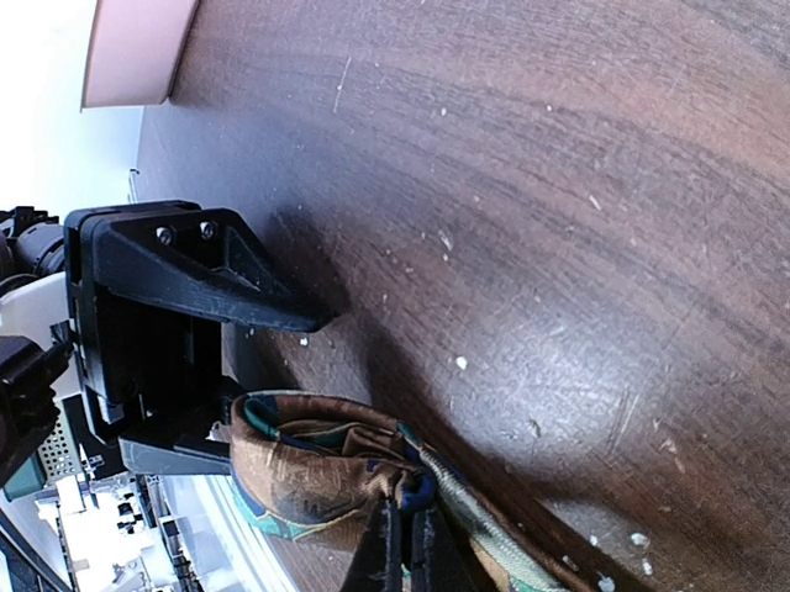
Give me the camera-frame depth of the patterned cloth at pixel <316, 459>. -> Roughly 3.6 inches.
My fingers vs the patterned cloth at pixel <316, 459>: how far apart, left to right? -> 0.8 inches to the left.
